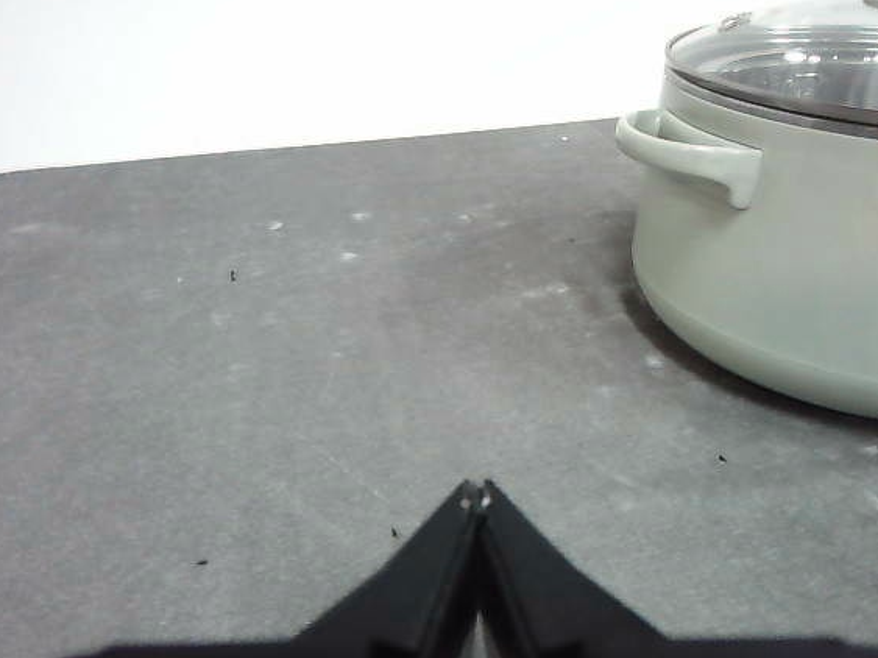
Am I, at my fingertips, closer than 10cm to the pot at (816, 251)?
no
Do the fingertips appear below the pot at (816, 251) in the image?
yes
